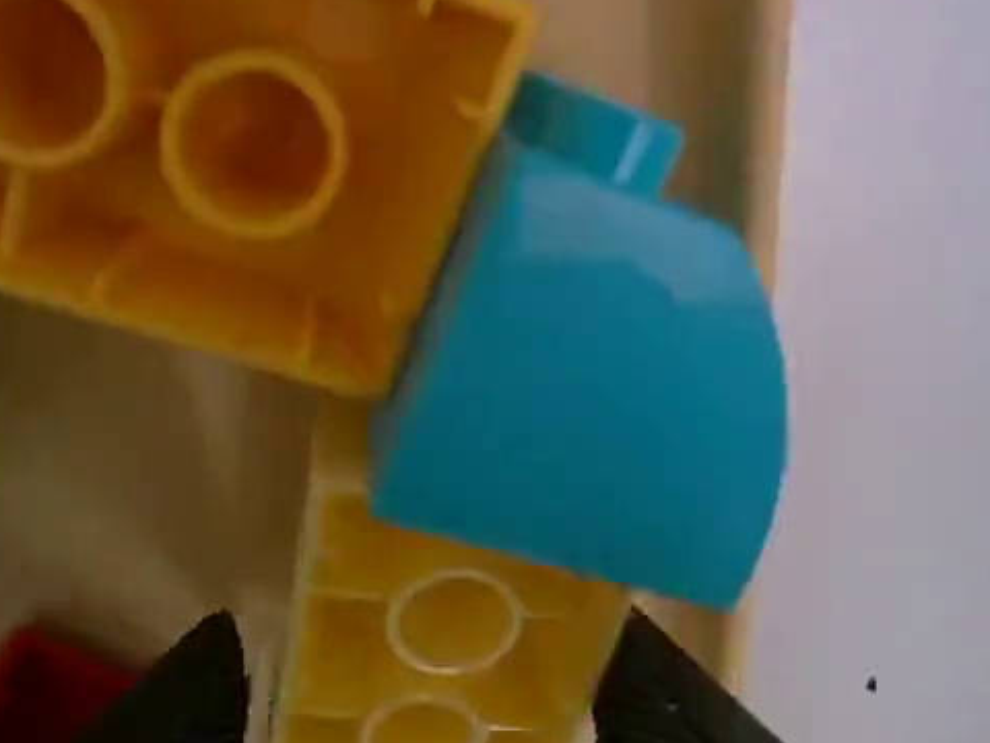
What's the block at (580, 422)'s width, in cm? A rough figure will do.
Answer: Approx. 3 cm.
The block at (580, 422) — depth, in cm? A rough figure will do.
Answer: Approx. 6 cm.
